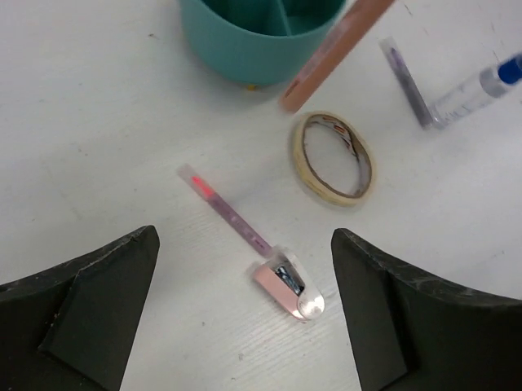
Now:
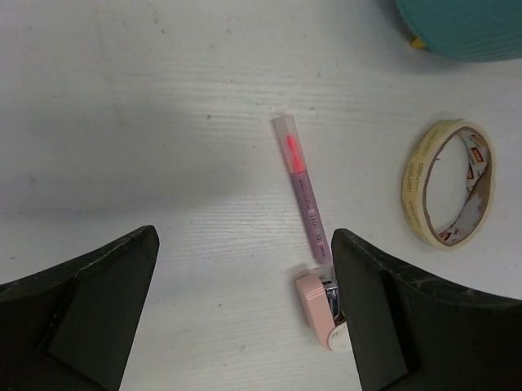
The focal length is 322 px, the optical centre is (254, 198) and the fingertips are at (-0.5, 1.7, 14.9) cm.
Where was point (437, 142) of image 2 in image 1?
[298, 134]
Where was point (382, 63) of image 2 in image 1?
[235, 107]
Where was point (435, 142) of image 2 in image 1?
[297, 135]
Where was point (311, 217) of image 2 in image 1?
[236, 223]
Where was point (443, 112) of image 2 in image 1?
[297, 115]
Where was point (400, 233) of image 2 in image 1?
[319, 207]
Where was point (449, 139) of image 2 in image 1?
[308, 128]
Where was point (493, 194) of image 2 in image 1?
[367, 148]
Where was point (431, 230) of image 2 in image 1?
[336, 193]
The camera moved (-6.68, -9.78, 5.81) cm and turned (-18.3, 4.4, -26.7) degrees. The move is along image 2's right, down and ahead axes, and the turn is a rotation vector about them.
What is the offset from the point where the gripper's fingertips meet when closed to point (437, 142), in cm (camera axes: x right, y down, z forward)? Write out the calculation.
Match in image 1: (298, 134)
Lens distortion: small
With the camera's turn undone = (298, 134) rotated by (18.3, -4.4, 26.7) degrees = (329, 46)
Parallax in x = 329 − 437 = -108 px
Pixels from centre = 329 − 254 = 75 px
Depth = (focal length × move right − pixels from centre × move ahead) ÷ parallax = (322 × (-6.68) − 75 × 5.81) ÷ (-108) = (-2150.96 − 435.75) ÷ (-108) = -2586.71 ÷ (-108) = 24.0 cm
Right of the camera ≈ 13.8 cm
Down from the camera ≈ -4.2 cm
From the fingertips = (right, down, depth) − fingertips = (13.8, -4.2, 24.0) − (-0.5, 1.7, 14.9) = (14.3, -5.9, 9.1) cm
Between the fingers? no
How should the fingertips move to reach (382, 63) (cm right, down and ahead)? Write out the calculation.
Match in image 1: (235, 107)
Lens distortion: small
With the camera's turn undone = (235, 107) rotated by (18.3, -4.4, 26.7) degrees = (282, -21)
Parallax in x = 282 − 382 = -100 px
Pixels from centre = 282 − 254 = 28 px
Depth = (focal length × move right − pixels from centre × move ahead) ÷ parallax = (322 × (-6.68) − 28 × 5.81) ÷ (-100) = (-2150.96 − 162.68) ÷ (-100) = -2313.64 ÷ (-100) = 23.1 cm
Right of the camera ≈ 9.3 cm
Down from the camera ≈ -9.9 cm
From the fingertips = (right, down, depth) − fingertips = (9.3, -9.9, 23.1) − (-0.5, 1.7, 14.9) = (9.8, -11.6, 8.2) cm
Between the fingers? no
